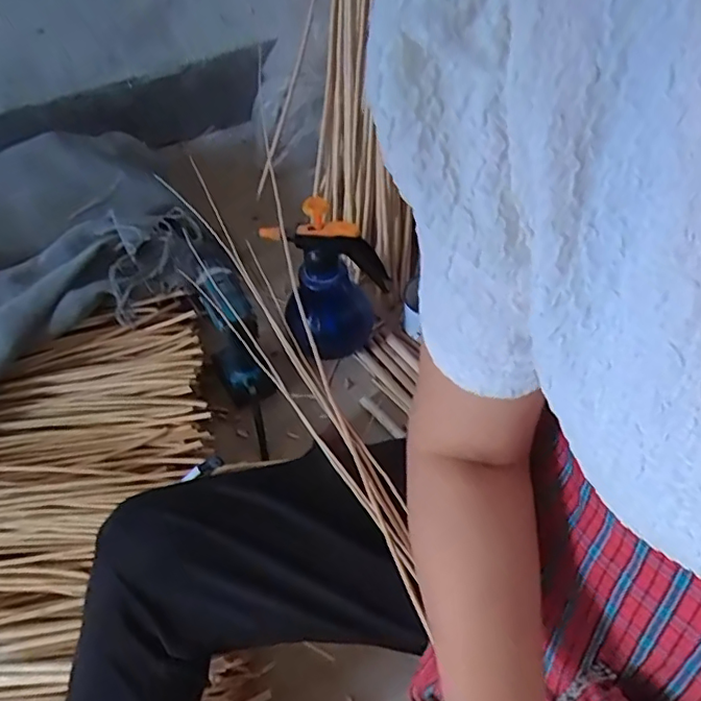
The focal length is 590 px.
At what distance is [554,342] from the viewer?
0.251 m

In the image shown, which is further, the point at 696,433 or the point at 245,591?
the point at 245,591

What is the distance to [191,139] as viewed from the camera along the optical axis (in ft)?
4.298

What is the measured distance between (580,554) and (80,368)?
75.5 cm

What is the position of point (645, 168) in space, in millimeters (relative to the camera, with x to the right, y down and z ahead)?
(101, -62, 203)

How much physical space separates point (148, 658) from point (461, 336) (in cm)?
36.4

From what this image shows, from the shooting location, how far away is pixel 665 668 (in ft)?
1.155

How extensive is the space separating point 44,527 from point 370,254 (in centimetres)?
56.3

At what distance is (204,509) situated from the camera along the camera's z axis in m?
0.454

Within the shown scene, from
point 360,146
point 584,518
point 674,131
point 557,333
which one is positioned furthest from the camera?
point 360,146

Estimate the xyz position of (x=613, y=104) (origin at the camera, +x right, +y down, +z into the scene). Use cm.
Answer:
(8.9, -8.3, 20.0)

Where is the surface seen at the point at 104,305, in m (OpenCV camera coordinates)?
(-0.375, -0.069, 0.907)

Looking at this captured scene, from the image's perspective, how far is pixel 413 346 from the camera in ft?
3.347

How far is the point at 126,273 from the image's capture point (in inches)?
35.31

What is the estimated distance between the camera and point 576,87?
20.1 centimetres

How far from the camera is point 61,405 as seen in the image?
860 millimetres

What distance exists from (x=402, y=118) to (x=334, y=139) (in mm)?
897

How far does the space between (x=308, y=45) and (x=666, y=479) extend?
1085 millimetres

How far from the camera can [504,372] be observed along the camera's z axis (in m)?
0.315

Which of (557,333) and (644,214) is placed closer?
(644,214)

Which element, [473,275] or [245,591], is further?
[245,591]

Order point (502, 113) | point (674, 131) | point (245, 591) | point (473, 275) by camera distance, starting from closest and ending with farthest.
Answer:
1. point (674, 131)
2. point (502, 113)
3. point (473, 275)
4. point (245, 591)

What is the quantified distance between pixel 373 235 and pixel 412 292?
0.151 metres
